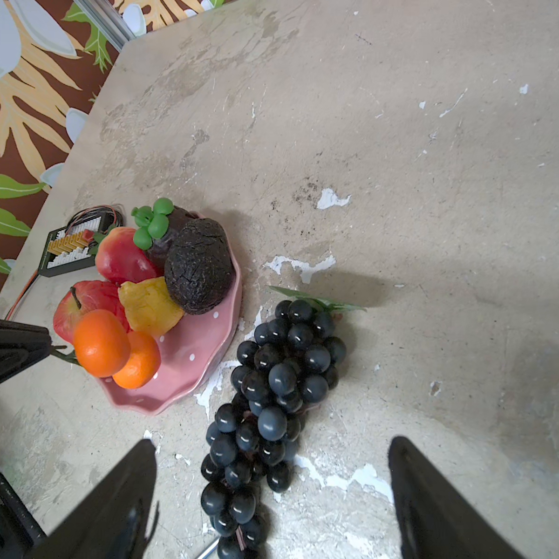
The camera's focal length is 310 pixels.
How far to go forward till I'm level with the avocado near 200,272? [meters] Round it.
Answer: 0.17 m
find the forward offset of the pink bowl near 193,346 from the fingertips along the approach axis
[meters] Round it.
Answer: 0.18 m
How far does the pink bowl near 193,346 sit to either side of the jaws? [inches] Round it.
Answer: 3 in to the left
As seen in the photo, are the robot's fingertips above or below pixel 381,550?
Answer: above
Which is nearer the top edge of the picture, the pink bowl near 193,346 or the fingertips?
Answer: the pink bowl near 193,346
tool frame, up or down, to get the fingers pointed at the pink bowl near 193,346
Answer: down
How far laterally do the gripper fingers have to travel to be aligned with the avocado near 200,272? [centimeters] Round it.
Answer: 6 cm to the left
